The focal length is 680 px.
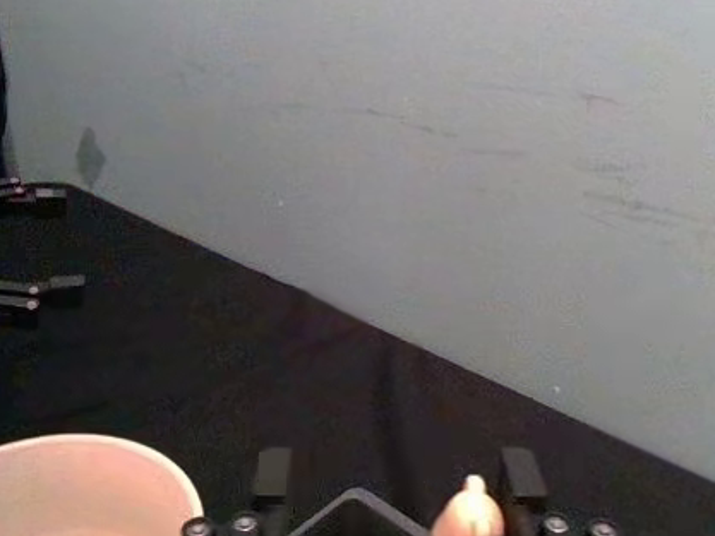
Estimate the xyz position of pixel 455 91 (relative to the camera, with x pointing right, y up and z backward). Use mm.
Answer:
(69, 124, -473)

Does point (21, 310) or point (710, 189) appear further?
point (710, 189)

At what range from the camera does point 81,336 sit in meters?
0.538

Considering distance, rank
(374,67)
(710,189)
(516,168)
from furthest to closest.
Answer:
(374,67) > (516,168) > (710,189)

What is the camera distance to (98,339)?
0.534 meters

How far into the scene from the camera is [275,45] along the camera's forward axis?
1.880 ft

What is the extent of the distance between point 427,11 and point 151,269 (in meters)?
0.360

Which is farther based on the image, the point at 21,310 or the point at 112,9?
the point at 112,9

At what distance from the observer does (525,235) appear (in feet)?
1.541

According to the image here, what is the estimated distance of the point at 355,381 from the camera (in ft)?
1.637

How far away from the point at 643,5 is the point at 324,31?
24.8 centimetres

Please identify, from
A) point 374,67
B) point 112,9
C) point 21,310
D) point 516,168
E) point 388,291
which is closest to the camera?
point 21,310

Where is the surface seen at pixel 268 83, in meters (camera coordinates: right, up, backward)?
(-0.078, 0.162, -0.591)

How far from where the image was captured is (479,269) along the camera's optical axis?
1.649 ft

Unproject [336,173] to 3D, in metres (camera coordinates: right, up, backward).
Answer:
(-0.017, 0.080, -0.570)

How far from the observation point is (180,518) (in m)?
0.288

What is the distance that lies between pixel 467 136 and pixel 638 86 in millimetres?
123

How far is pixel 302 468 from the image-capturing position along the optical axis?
0.414 m

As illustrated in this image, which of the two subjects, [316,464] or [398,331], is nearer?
[316,464]

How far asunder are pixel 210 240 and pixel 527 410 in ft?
1.267

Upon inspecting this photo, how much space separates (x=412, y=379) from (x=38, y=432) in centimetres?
25.6

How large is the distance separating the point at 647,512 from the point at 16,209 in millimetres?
420

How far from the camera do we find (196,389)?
0.480 m
